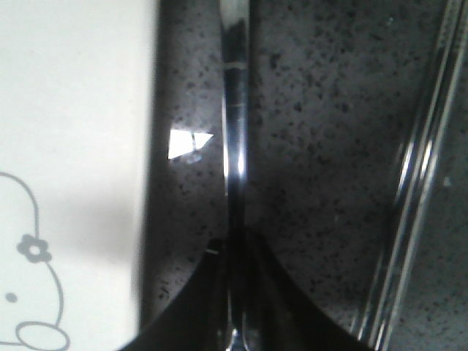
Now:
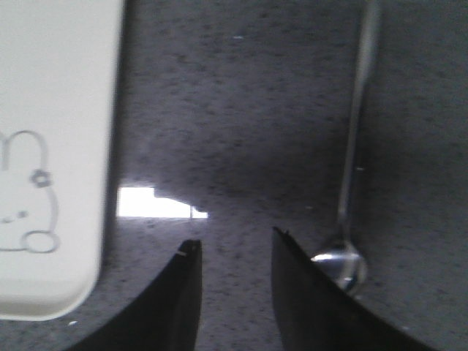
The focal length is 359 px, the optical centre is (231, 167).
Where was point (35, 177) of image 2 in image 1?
[26, 246]
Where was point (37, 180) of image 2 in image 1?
[29, 250]
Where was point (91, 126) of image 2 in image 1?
[113, 172]
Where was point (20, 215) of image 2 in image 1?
[10, 298]
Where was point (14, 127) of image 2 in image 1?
out of view
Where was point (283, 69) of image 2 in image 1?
out of view
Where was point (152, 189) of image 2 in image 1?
hidden
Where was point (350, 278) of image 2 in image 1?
out of view
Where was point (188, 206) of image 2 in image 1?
hidden
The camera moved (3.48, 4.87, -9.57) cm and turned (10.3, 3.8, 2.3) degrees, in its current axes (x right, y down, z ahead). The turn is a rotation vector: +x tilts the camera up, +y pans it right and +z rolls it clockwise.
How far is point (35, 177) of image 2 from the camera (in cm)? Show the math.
Same point in image 1: (26, 246)
Lens distortion: small
Corrected for the turn = (26, 246) rotated by (-10.3, -3.8, -2.3) degrees = (-16, 332)
Parallax in y = 332 − 177 = 155 px
Pixels from centre = 332 − 167 = 165 px
Depth = (focal length × move down − pixels from centre × move ahead) / parallax = (359 × 4.87 − 165 × (-9.57)) / 155 = (1748.33 − (-1579.05)) / 155 = 3327.38 / 155 = 21.5 cm
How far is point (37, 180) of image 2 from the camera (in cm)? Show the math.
Same point in image 1: (29, 250)
Lens distortion: small
Corrected for the turn = (29, 250) rotated by (-10.3, -3.8, -2.3) degrees = (-13, 337)
Parallax in y = 337 − 180 = 157 px
Pixels from centre = 337 − 167 = 170 px
Depth = (focal length × move down − pixels from centre × move ahead) / parallax = (359 × 4.87 − 170 × (-9.57)) / 157 = (1748.33 − (-1626.9)) / 157 = 3375.23 / 157 = 21.5 cm
